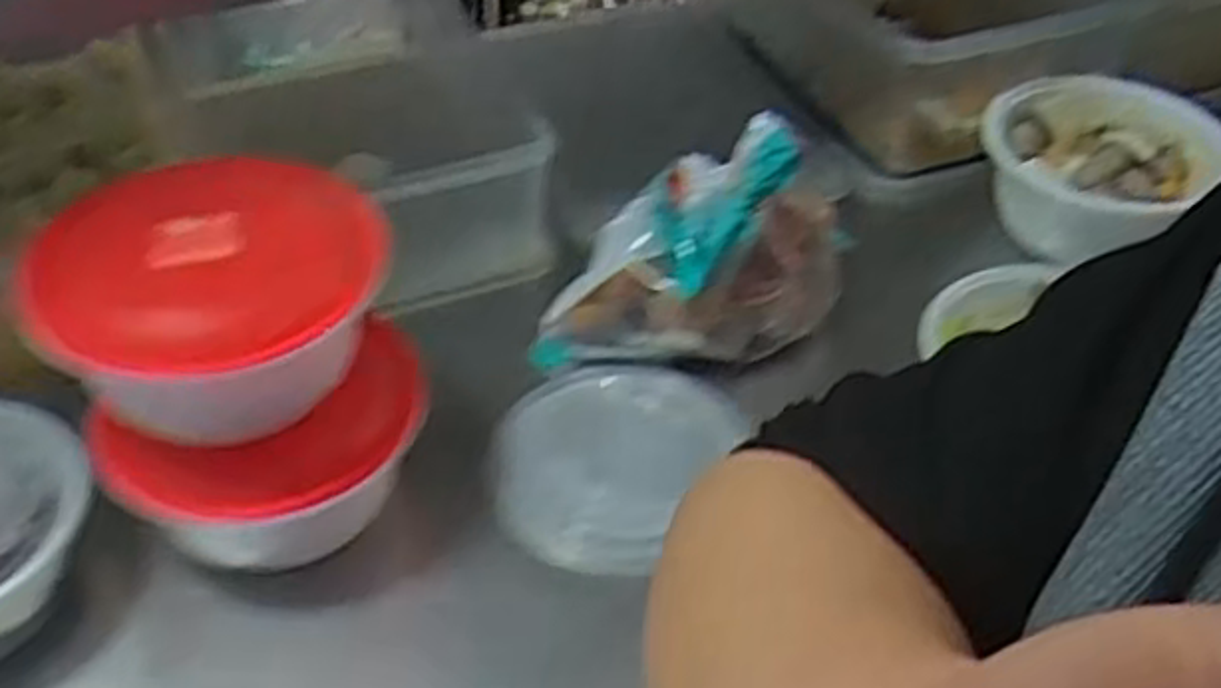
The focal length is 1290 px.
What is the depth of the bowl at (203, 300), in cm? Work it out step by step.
Opposite edges: (14, 276), (384, 276)
Actual size ≈ 19.8 cm
Apparent size = 384 - 14 = 370 px
Distance = focal length × actual size / apparent size = 1290 × 19.8 / 370 = 69.0 cm
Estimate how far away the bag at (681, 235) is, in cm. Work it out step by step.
Opposite edges: (538, 370), (803, 139)
Actual size ≈ 23.0 cm
Apparent size = √((803 - 538)² + (370 - 139)²) = 352 px
Distance = focal length × actual size / apparent size = 1290 × 23.0 / 352 = 84.3 cm
